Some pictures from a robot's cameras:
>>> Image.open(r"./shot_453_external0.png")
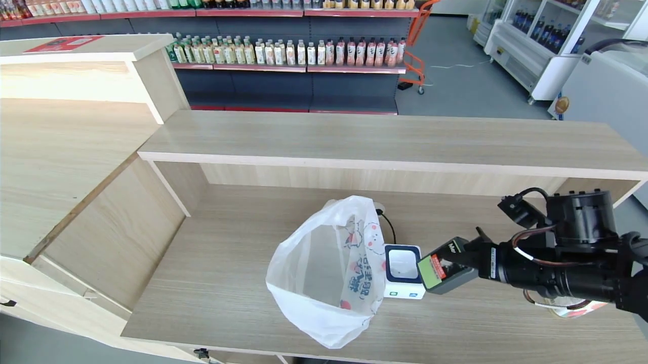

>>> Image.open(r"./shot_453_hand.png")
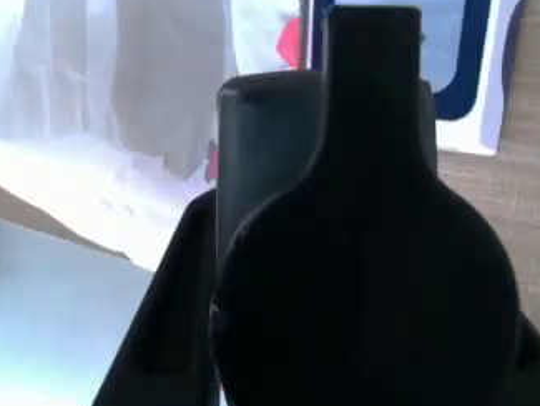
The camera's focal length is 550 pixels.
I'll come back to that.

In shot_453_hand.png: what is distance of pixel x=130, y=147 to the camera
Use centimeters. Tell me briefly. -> 42.2cm, roughly.
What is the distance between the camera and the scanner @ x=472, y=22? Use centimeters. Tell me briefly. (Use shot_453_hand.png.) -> Close to 23.6cm.
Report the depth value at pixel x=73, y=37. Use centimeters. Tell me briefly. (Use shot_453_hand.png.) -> Looks like 41.2cm.
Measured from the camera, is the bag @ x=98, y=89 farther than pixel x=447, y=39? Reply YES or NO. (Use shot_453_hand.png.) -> YES
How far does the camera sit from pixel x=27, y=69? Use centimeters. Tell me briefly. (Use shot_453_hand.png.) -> Roughly 40.4cm from the viewpoint.
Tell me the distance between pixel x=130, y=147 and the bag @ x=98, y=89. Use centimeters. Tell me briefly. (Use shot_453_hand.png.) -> About 5.0cm.
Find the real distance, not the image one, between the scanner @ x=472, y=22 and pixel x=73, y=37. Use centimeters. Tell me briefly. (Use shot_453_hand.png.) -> Around 29.5cm.
